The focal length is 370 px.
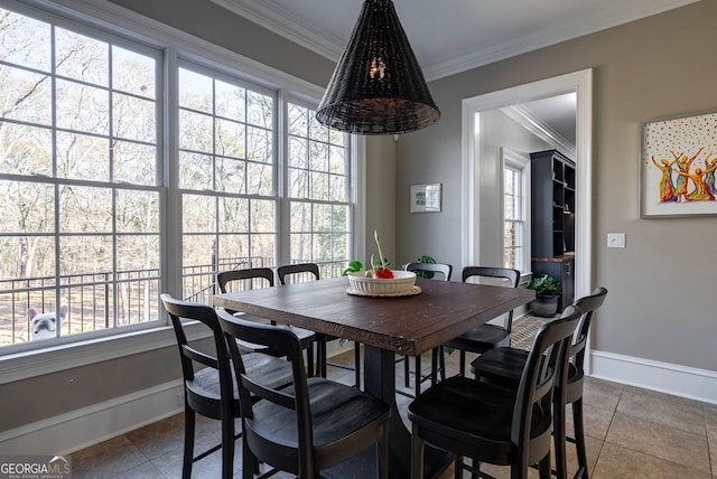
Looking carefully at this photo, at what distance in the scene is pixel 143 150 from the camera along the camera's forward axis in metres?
2.43

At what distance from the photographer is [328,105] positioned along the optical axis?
1678 millimetres

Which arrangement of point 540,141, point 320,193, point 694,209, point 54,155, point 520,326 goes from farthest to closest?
point 540,141, point 520,326, point 320,193, point 694,209, point 54,155

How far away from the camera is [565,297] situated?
18.3ft

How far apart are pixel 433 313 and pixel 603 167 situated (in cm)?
257

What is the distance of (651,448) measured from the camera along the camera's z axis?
2078 mm

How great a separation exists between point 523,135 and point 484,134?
1.50 meters

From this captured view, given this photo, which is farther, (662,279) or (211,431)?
(662,279)

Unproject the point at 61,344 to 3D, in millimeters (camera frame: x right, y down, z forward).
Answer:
(-1680, 592, 2074)

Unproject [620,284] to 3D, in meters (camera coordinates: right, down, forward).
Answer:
(2.16, 0.37, 3.03)

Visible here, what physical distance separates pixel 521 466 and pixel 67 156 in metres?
2.67

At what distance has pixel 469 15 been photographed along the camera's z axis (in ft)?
10.1

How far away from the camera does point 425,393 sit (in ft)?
4.59

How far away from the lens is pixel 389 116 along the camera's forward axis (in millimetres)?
2113

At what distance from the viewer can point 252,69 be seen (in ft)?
9.53

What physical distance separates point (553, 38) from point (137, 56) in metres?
3.36

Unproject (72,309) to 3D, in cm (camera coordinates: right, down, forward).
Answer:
(-167, 41, 214)

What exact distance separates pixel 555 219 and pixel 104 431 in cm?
610

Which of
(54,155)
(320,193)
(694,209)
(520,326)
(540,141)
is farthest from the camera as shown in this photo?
(540,141)

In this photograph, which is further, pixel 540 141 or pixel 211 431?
pixel 540 141

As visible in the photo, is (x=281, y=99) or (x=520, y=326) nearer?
(x=281, y=99)

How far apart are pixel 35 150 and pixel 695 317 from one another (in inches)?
176

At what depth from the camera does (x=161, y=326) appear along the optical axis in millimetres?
2494
